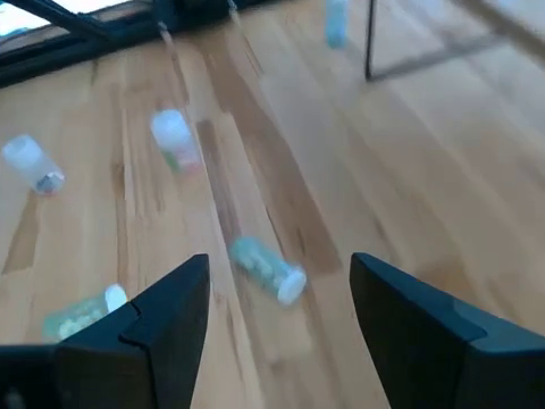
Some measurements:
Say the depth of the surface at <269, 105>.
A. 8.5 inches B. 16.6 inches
B
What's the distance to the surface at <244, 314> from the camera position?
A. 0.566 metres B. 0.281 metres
B
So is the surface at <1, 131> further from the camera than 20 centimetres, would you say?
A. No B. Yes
B
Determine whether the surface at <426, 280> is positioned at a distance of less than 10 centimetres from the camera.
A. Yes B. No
B
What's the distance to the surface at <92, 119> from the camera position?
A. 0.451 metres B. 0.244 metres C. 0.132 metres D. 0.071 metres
A
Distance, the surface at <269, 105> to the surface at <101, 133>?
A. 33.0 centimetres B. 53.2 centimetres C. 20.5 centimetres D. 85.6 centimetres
C
